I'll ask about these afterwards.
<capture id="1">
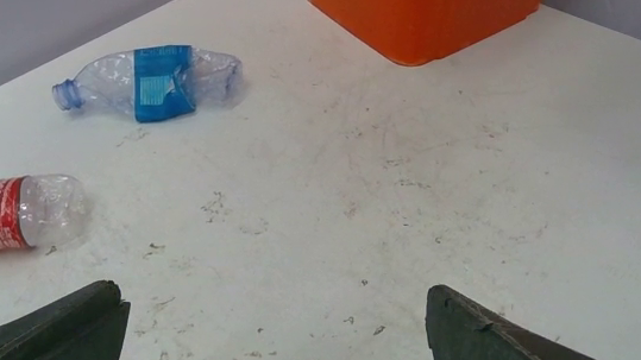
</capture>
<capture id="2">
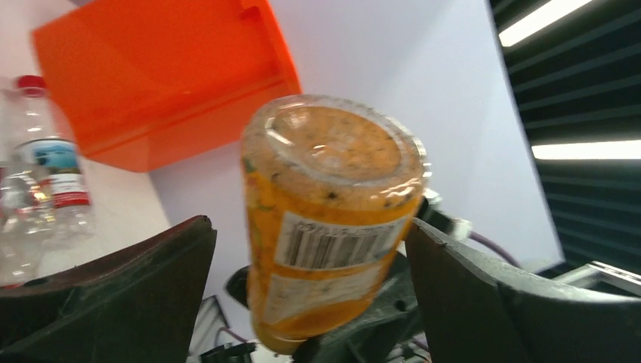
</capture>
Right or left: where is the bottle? Left
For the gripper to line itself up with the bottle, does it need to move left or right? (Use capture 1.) Left
